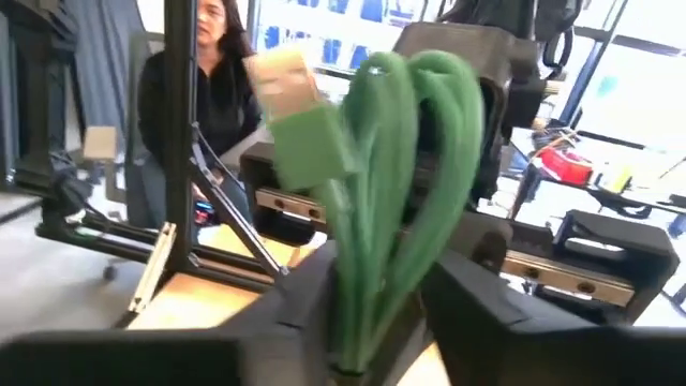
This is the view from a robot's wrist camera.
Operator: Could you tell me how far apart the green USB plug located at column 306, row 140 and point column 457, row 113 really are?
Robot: 3.1 centimeters.
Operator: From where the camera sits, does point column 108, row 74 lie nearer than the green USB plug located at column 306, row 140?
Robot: Nope.
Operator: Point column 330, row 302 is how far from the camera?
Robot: 8.7 centimeters.
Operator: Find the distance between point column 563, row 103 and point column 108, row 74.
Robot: 383.2 centimeters.
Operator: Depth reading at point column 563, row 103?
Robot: 332.2 centimeters.
